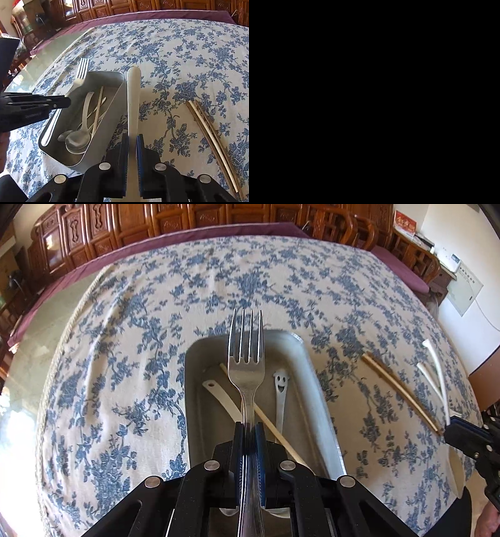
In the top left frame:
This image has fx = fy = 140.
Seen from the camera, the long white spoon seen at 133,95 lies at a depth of 13.6cm.
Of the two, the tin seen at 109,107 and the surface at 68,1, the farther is the surface at 68,1.
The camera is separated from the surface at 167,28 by 50.6cm.
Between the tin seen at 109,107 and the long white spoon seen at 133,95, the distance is 11.1cm.
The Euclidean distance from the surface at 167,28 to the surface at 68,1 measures 155.8cm.
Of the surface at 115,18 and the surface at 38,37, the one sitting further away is the surface at 38,37.
